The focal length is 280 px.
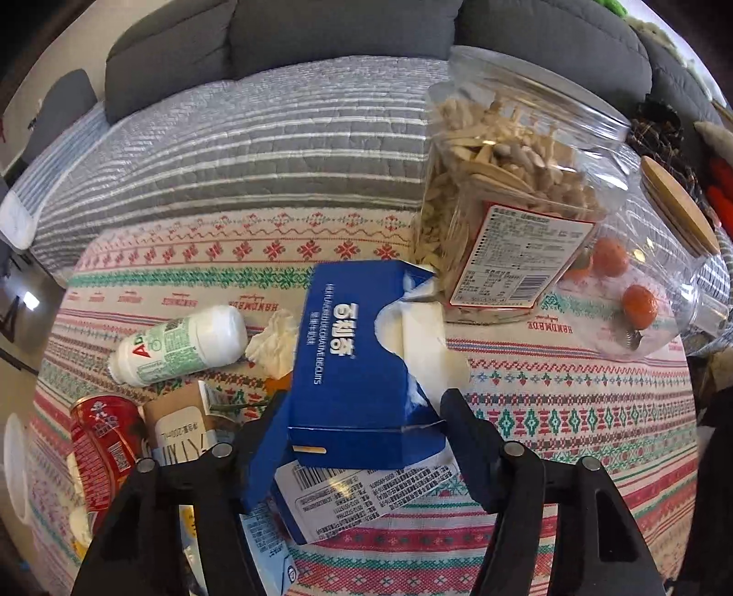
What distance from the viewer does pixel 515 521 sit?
0.150ft

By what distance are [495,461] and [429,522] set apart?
8.3 cm

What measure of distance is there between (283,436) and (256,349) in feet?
0.221

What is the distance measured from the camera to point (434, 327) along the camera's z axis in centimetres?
13.5

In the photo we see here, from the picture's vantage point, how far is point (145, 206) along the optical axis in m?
0.241

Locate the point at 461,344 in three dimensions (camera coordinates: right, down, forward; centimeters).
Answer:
(5.7, 1.3, 16.8)

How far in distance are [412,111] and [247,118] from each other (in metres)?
0.181

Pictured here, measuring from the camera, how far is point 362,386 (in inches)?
4.44

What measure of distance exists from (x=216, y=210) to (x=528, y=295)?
271mm

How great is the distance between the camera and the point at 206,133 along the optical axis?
23.5 cm

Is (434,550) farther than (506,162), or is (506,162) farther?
(434,550)

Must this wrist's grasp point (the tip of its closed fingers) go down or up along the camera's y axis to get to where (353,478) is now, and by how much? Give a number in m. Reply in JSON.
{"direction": "down", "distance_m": 0.031}

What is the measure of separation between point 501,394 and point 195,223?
0.944ft

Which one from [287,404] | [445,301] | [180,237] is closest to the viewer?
[287,404]

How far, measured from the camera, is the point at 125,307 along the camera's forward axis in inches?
7.37

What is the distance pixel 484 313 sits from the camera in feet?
0.537

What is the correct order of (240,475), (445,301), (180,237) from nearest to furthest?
(240,475)
(445,301)
(180,237)

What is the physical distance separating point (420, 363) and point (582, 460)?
0.253 feet

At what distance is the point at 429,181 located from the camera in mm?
137

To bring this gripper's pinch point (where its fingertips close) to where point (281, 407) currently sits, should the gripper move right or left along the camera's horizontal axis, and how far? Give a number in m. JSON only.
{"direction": "left", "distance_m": 0.034}

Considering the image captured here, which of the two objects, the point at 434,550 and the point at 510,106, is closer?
the point at 510,106

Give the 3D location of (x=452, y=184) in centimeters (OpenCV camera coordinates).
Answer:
(3.6, -5.9, 10.8)

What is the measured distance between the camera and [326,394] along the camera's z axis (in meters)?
0.112

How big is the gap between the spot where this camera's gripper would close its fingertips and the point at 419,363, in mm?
30

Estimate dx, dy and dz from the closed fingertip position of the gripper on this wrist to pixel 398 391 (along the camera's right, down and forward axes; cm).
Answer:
(1.1, -0.9, -1.9)

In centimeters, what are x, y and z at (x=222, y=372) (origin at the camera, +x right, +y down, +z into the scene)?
(-9.3, 3.2, 16.2)
